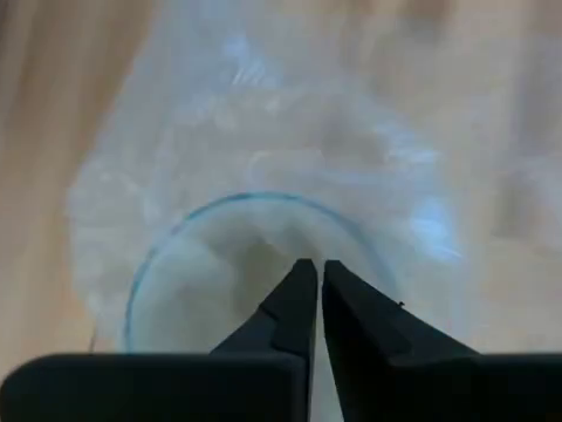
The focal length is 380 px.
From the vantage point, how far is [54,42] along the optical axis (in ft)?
0.807

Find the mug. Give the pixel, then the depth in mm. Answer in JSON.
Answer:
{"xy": [248, 270], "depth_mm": 219}

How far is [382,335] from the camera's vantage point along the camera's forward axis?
0.063 metres

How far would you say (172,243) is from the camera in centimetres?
22.2

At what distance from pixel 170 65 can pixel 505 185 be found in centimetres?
21.4

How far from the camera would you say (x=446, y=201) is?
216mm

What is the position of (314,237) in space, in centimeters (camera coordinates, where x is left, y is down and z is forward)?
(-1.9, 1.5, 21.9)

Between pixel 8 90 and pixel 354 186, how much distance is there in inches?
8.99

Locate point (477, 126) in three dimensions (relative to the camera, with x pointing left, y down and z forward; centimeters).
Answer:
(-11.5, -5.0, 21.9)

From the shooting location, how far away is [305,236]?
8.64 inches

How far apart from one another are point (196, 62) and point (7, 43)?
0.127 m

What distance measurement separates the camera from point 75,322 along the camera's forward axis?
0.224 metres

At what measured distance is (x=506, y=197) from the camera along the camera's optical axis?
8.40 inches

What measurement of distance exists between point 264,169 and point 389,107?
0.273 feet

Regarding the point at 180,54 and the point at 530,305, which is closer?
the point at 530,305

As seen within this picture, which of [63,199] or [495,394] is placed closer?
[495,394]

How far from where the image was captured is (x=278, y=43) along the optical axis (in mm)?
235

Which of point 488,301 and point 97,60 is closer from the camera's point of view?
point 488,301
